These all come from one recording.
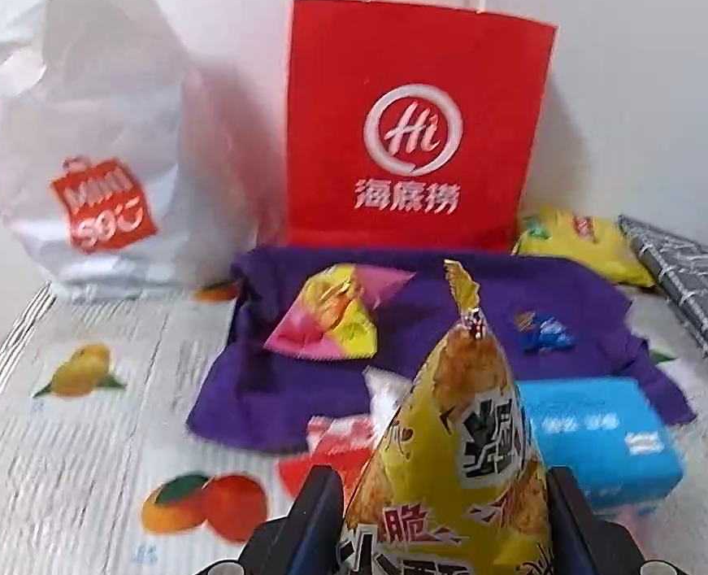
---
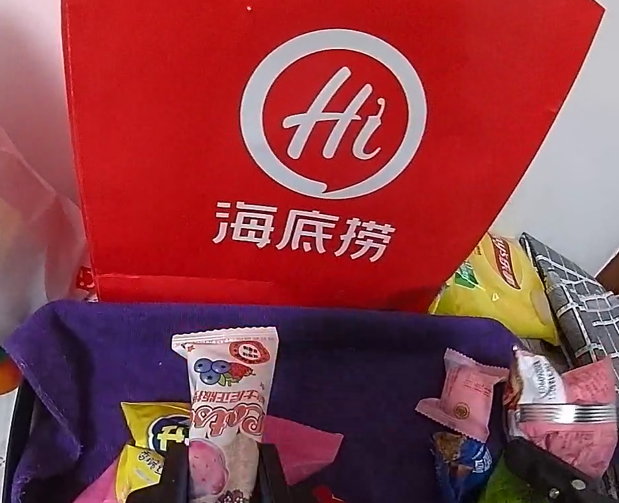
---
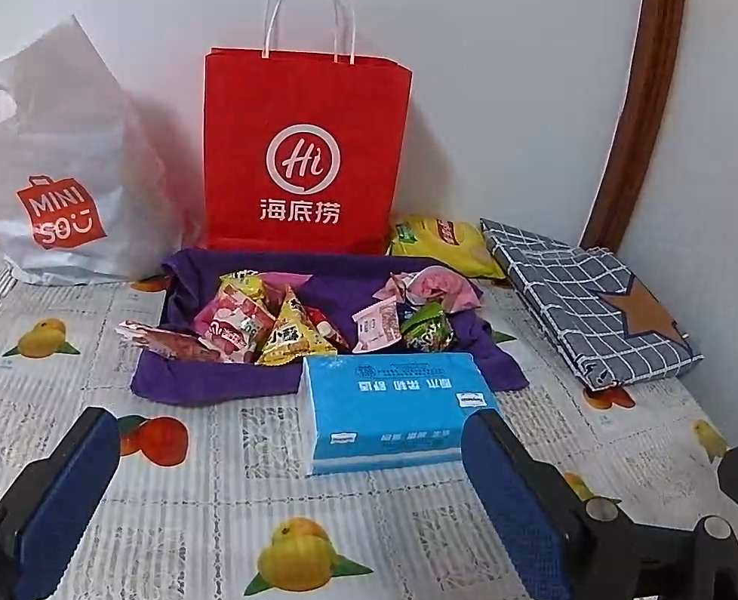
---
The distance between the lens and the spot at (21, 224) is 42 cm.
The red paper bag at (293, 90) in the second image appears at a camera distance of 16 cm.
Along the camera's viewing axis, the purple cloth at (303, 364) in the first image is 39 cm out.
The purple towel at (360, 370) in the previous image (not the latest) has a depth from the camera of 26 cm.
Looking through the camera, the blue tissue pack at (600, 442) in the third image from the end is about 25 cm away.
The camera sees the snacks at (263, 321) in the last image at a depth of 42 cm.
